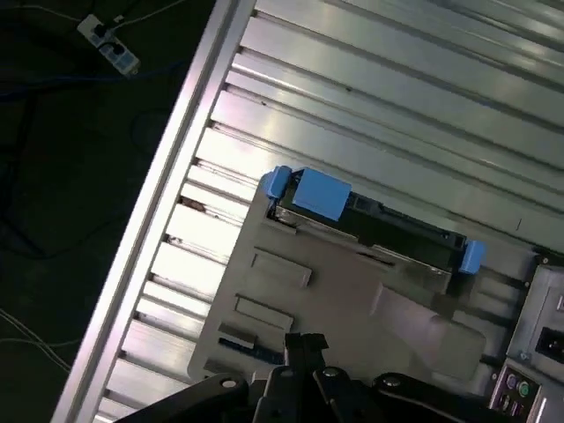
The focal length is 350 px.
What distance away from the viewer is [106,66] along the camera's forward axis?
3.874 feet

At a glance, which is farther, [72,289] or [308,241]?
[72,289]

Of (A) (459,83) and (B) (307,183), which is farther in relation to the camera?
(A) (459,83)

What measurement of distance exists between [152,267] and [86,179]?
1.004 metres

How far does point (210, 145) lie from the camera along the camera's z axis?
34.3 cm

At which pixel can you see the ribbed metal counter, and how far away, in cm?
(370, 98), 34.8 cm

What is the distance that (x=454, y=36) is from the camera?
1.140ft

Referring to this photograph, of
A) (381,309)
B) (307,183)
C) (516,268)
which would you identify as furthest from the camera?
(516,268)

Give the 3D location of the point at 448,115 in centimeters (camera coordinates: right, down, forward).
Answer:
(16.8, -10.0, 34.5)

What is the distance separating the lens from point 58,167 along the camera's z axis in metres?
1.170

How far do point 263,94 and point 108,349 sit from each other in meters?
0.290

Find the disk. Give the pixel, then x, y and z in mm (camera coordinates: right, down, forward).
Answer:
[388, 225], at (58, 5, 186)

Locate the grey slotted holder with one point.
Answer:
(352, 292)

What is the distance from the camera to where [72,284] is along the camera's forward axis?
1166mm

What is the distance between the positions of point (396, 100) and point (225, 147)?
0.176 metres

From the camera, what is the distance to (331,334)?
1.078ft

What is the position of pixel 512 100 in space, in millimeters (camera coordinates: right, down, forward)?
(232, -115, 345)

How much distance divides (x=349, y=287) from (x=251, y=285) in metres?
0.092

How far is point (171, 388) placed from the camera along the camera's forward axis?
332mm

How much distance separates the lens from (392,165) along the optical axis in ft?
1.127
